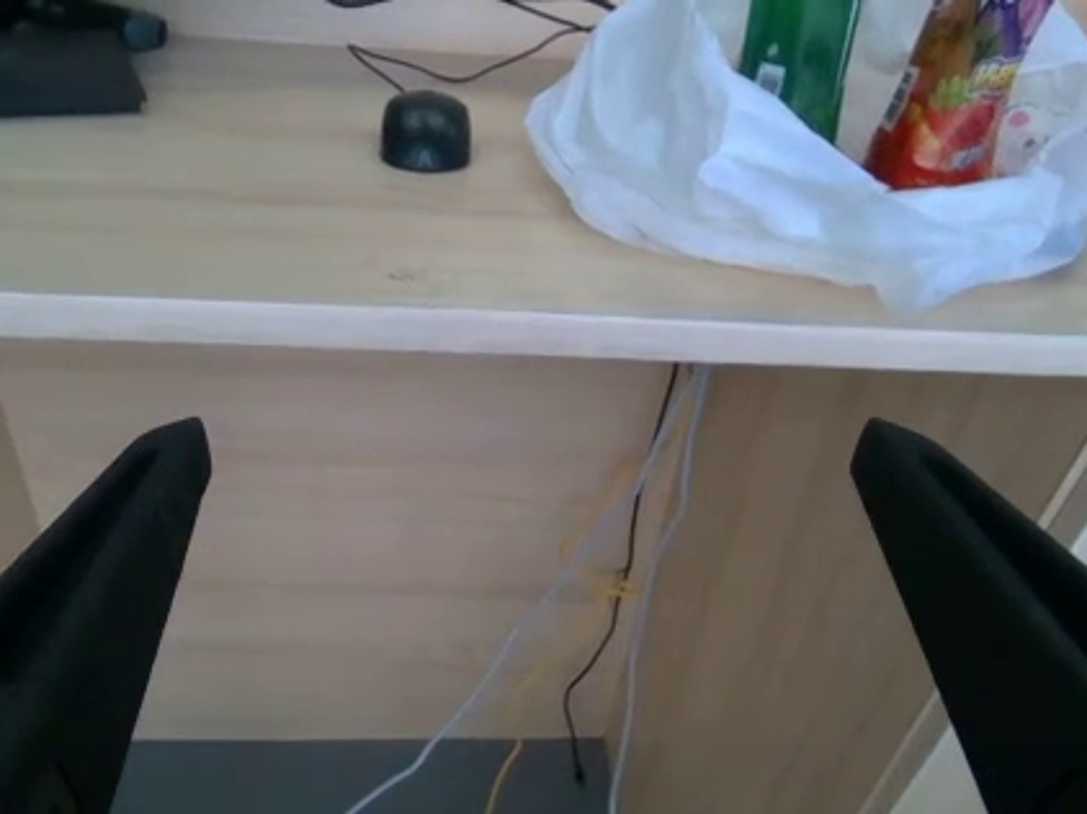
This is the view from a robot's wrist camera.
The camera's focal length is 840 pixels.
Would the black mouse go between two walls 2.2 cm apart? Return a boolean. False
